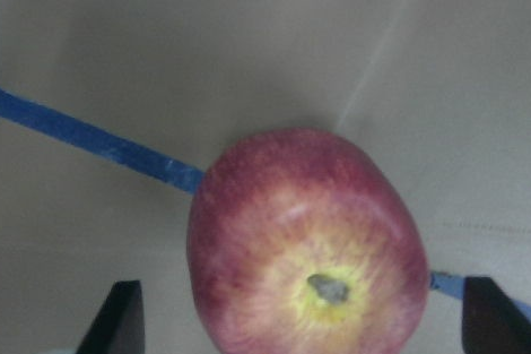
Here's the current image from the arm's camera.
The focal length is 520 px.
**How much should the claw move across and up or down to aim at the apple @ 306,257? Give it in mm. Digits only. Count right and down as positive.**
(+1, -19)

